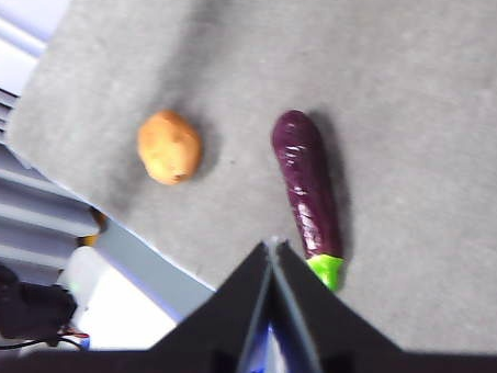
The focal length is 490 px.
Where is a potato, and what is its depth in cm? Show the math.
Pixel: (170, 146)
Opposite edges: (153, 116), (187, 179)
Size in pixels = sqrt((187 - 153)**2 + (179 - 116)**2) = 72 px
Actual size ~ 8.0 cm
Depth = focal length * actual size / size in pixels = 490 * 8.0 / 72 = 54.4 cm
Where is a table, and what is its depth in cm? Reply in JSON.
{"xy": [465, 60], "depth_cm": 40.8}
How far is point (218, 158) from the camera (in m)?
0.535
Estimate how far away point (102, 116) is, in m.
0.686
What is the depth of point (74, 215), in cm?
175.1
